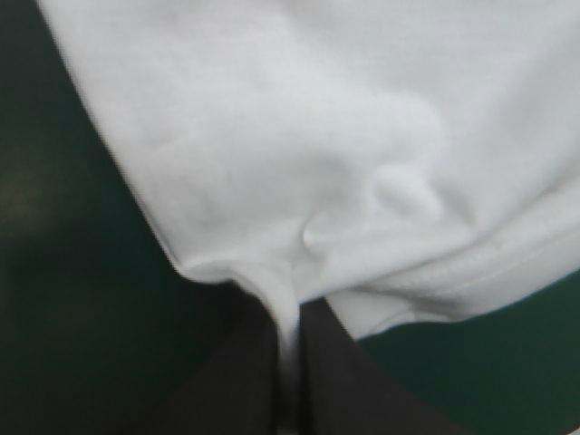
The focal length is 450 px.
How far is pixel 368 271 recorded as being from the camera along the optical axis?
111mm

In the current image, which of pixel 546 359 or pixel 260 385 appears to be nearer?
pixel 260 385

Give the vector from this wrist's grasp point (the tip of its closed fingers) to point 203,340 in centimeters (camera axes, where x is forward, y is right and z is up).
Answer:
(0.3, -2.4, -0.8)

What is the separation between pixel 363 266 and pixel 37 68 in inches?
3.42

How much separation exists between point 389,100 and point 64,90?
0.076 metres

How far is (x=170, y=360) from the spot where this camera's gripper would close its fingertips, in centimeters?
3.6

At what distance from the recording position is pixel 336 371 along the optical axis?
76 millimetres

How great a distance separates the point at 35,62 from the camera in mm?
98

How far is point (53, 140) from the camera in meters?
0.102

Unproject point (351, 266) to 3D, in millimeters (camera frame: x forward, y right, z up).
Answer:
(110, 16, -18)

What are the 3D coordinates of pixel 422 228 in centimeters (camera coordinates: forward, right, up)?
(11.7, 3.5, -0.9)

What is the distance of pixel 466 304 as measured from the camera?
0.416ft

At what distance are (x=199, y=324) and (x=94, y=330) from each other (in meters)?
0.026

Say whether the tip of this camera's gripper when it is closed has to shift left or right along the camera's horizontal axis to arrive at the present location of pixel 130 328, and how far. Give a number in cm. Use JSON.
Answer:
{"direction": "left", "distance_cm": 4.2}

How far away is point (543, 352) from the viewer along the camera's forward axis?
0.147 metres

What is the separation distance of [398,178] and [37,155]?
8.6 centimetres

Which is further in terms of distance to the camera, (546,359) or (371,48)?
(546,359)

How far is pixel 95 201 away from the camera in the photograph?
108 millimetres

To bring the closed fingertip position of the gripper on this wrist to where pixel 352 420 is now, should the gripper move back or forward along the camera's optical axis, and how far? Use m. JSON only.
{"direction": "back", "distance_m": 0.059}

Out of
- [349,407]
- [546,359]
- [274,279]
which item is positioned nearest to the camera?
[349,407]

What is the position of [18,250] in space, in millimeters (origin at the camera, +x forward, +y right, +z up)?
(107, -63, -13)

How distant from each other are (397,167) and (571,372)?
10.1cm

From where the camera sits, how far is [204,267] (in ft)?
0.363

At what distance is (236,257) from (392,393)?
53mm

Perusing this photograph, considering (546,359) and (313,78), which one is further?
(546,359)

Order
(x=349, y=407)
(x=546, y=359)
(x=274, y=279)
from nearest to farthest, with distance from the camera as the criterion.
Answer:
(x=349, y=407) < (x=274, y=279) < (x=546, y=359)

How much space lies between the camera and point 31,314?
0.112 m
